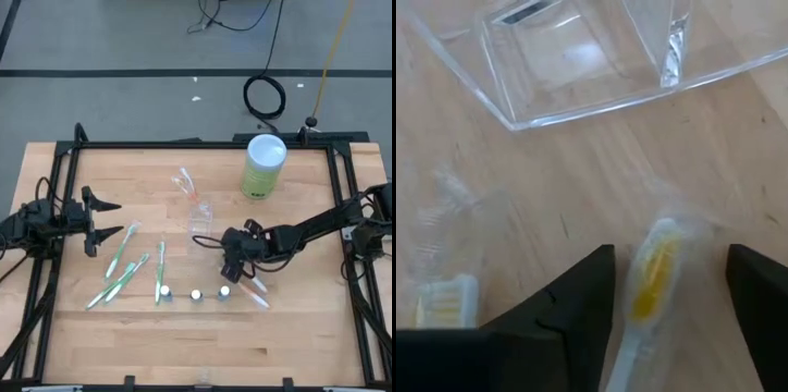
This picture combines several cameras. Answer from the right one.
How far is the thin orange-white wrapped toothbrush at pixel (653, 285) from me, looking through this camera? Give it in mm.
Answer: 106 millimetres.
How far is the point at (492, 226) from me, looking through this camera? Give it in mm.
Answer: 117 millimetres.
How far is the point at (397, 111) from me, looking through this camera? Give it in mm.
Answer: 132 millimetres.
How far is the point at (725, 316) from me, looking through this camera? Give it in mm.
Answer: 101 millimetres.
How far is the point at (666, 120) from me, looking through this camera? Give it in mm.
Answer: 117 millimetres.
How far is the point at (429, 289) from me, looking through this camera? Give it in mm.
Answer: 109 millimetres.
